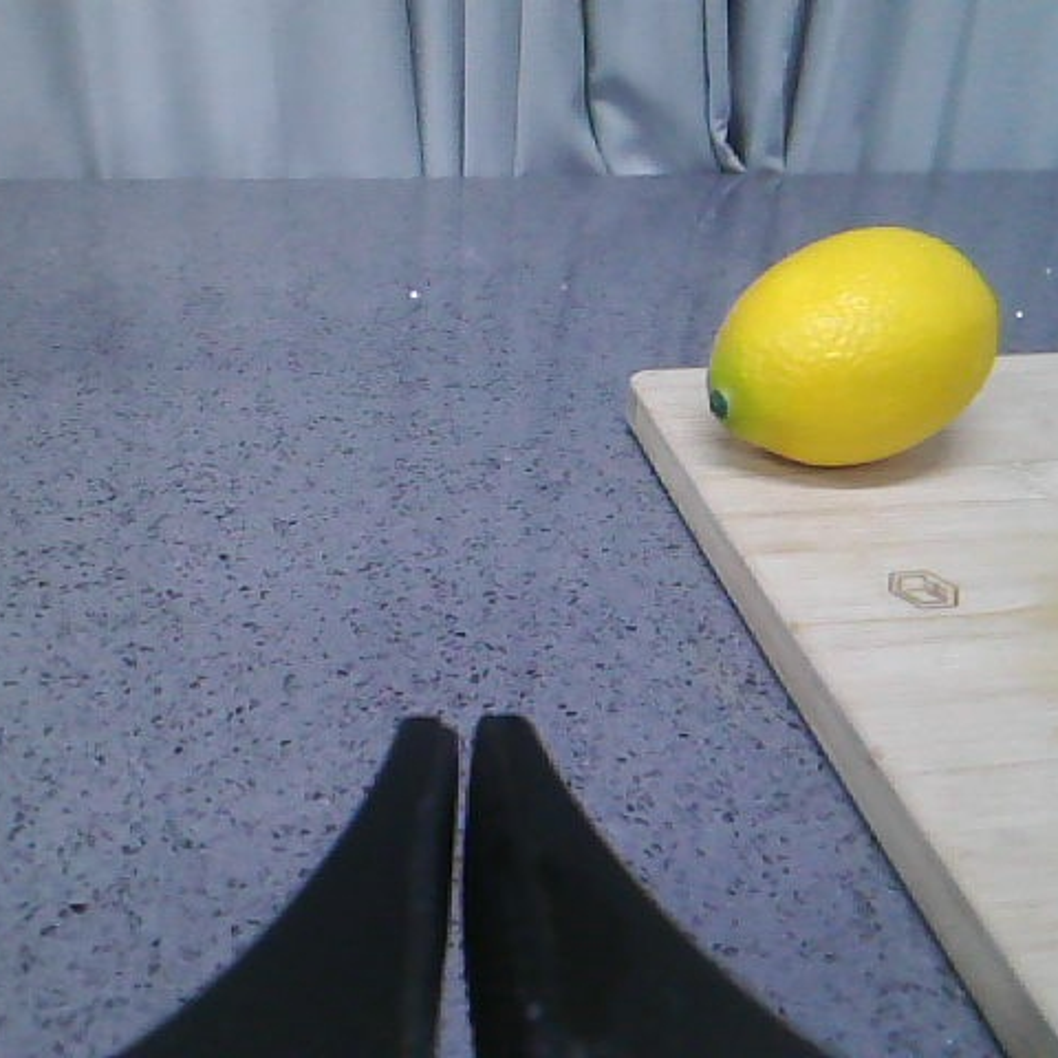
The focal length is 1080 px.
Q: gripper aperture needed for the lemon at (856, 344)?
A: 7.8 centimeters.
Q: What's the distance from my viewpoint to the lemon at (856, 344)?
A: 29.3 centimeters.
